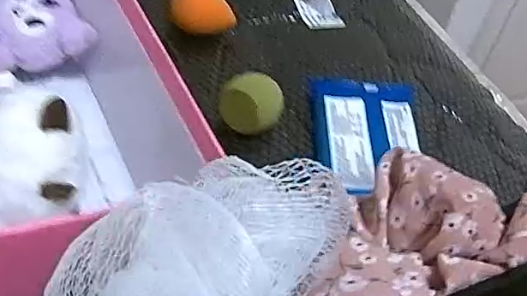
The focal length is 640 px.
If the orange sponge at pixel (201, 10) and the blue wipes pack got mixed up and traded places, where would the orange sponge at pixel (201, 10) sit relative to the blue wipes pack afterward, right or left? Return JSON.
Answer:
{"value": "right"}
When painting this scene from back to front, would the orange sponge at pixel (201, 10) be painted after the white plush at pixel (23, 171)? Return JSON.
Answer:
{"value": "no"}
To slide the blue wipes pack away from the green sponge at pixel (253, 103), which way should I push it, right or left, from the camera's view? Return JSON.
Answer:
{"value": "right"}
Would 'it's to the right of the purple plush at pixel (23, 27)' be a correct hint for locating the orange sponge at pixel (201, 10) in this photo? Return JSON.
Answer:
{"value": "yes"}
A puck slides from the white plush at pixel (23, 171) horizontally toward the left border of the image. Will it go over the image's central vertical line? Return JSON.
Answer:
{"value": "no"}
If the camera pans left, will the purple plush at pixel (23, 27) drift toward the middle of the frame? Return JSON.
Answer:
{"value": "yes"}
